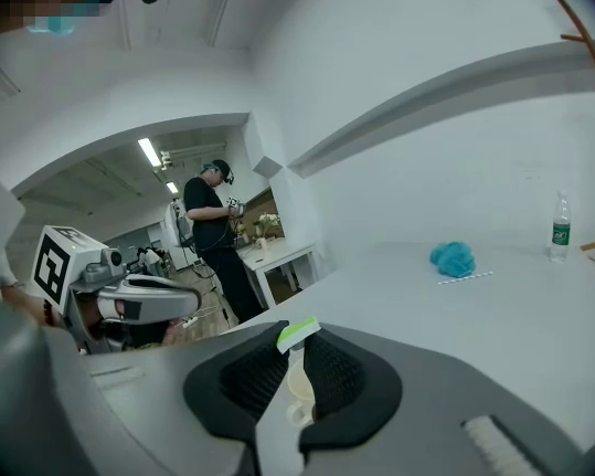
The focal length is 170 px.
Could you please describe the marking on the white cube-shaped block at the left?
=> It has a black and white square marker pattern, like a printed tag.
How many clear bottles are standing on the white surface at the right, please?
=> One bottle.
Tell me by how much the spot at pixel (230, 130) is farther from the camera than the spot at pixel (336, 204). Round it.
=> about 4 feet
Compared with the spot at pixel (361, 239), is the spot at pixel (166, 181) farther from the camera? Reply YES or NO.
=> YES
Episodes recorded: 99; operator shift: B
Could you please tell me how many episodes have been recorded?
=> 99 episodes
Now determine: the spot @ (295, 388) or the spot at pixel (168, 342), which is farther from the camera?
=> the spot at pixel (168, 342)
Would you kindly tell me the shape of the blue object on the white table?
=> It is roughly round and puffy, with an uneven, crumpled outline.
